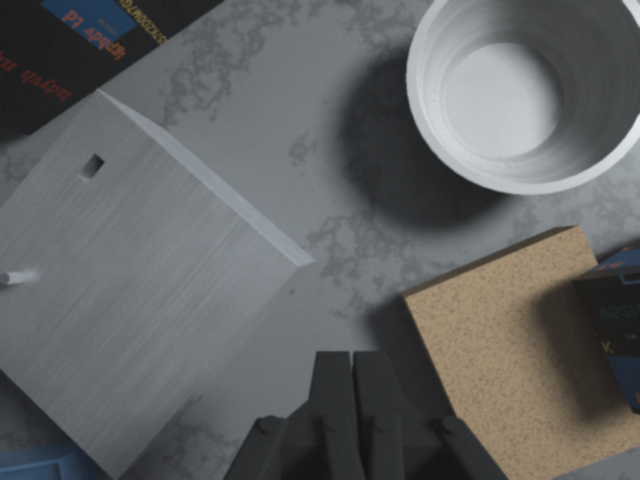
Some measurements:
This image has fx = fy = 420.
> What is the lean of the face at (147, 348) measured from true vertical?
90 degrees
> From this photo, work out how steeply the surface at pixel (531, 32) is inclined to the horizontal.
50 degrees
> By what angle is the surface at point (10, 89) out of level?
90 degrees
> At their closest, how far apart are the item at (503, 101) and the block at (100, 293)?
7 cm
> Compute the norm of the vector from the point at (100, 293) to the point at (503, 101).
21 cm
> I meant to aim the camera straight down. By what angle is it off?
5 degrees
